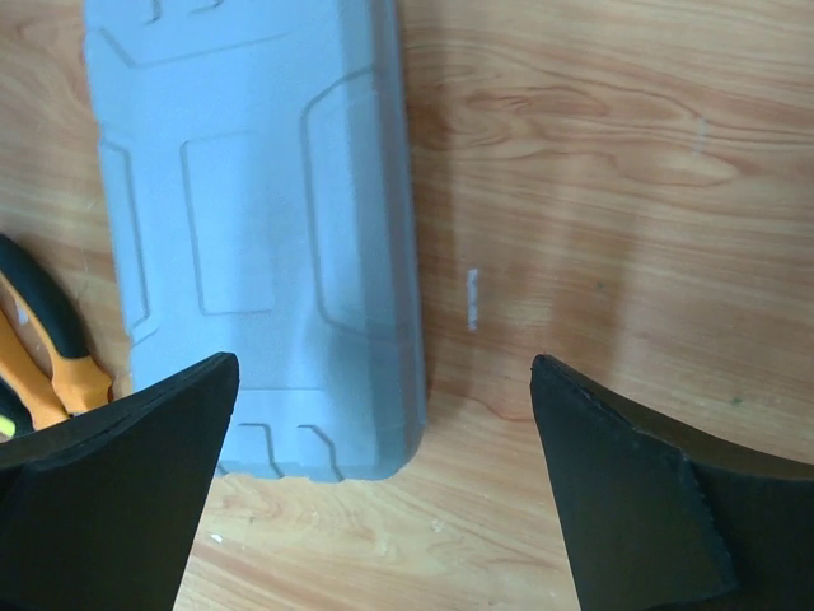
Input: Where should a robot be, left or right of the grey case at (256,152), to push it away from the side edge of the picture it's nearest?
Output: left
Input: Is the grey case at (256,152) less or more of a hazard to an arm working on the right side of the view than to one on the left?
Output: less
